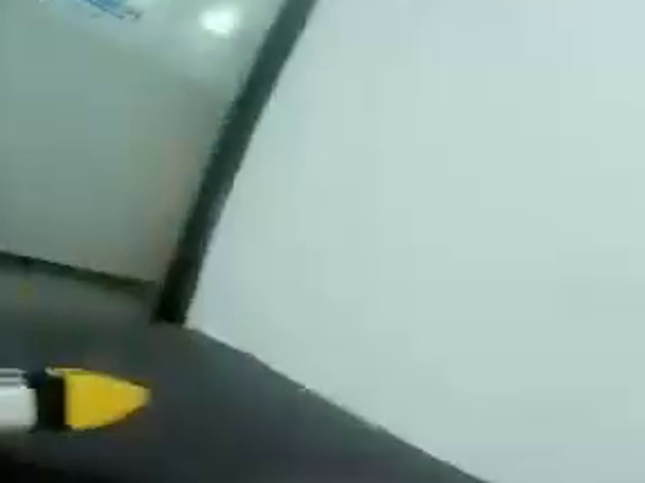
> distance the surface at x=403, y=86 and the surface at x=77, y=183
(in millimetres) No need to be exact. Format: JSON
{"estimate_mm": 597}
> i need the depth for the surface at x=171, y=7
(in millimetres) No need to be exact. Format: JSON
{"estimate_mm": 799}
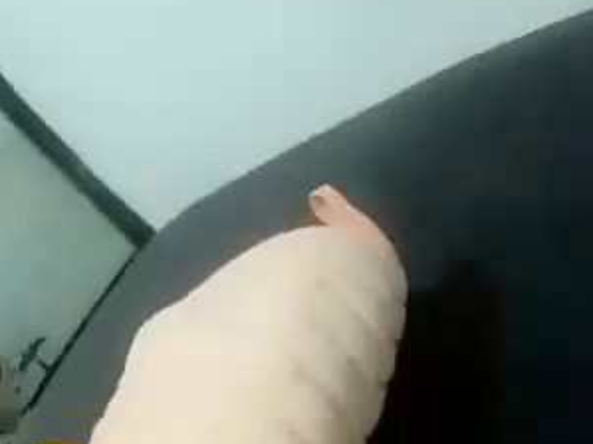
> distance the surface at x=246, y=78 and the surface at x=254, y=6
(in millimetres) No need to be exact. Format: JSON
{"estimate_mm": 129}
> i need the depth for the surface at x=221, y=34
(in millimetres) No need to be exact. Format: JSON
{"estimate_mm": 616}
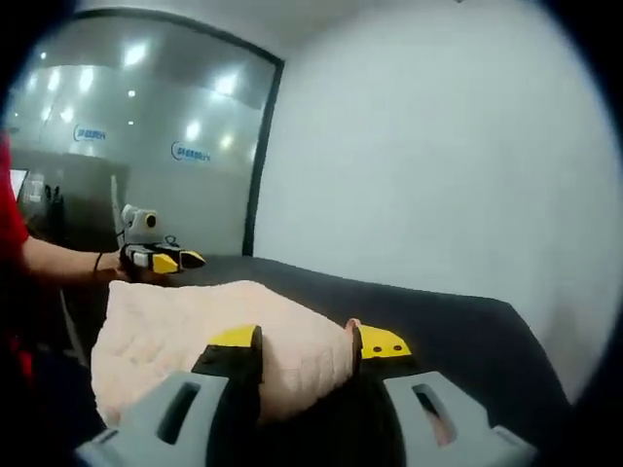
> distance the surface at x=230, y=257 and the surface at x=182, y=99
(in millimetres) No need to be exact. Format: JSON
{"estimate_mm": 949}
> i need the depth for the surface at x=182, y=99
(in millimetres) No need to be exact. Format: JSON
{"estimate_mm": 818}
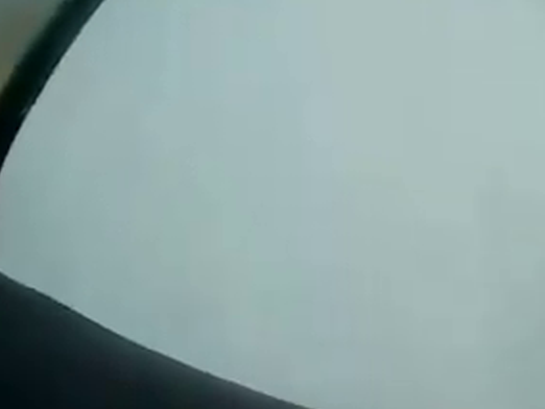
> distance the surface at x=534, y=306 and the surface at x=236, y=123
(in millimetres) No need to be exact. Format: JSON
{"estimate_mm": 622}
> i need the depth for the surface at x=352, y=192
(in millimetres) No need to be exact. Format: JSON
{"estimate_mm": 638}
